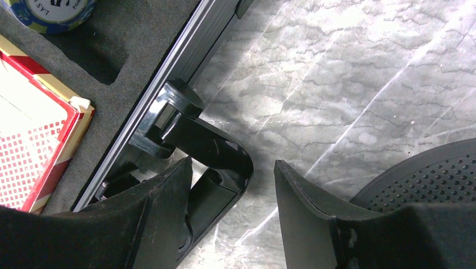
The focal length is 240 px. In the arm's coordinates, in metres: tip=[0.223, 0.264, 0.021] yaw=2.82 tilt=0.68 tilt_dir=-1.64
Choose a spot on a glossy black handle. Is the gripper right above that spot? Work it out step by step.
Glossy black handle: at (210, 148)
Going straight down, the gripper lands at: (233, 163)
Offset right in the picture ≈ -0.006 m
Offset up in the picture ≈ 0.016 m
Picture right, in the arm's axes = (cos(yaw), sin(yaw)) = (cos(2.82), sin(2.82)) = (-0.949, 0.316)
Picture up, in the arm's axes = (-sin(yaw), cos(yaw)) = (-0.316, -0.949)
Move = offset right · picture right + offset up · picture up = -0.006 · (-0.949, 0.316) + 0.016 · (-0.316, -0.949) = (0.001, -0.017) m
Target = tip + move = (0.223, 0.264) + (0.001, -0.017) = (0.224, 0.247) m
Length of the move = √(0.001² + (-0.017)²) = 0.017 m
Lined up (within 0.02 m)? 0.017 < 0.02, so yes
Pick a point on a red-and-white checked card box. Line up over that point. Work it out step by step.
Red-and-white checked card box: at (33, 129)
Going straight down, the gripper lands at: (233, 163)
Offset right in the picture ≈ -0.079 m
Offset up in the picture ≈ 0.029 m
Picture right, in the arm's axes = (cos(yaw), sin(yaw)) = (cos(2.82), sin(2.82)) = (-0.949, 0.316)
Picture up, in the arm's axes = (-sin(yaw), cos(yaw)) = (-0.316, -0.949)
Move = offset right · picture right + offset up · picture up = -0.079 · (-0.949, 0.316) + 0.029 · (-0.316, -0.949) = (0.066, -0.052) m
Target = tip + move = (0.223, 0.264) + (0.066, -0.052) = (0.289, 0.212) m
Length of the move = √(0.066² + (-0.052)²) = 0.084 m
Lined up before the move (within 0.02 m)? 0.084 ≥ 0.02, so no
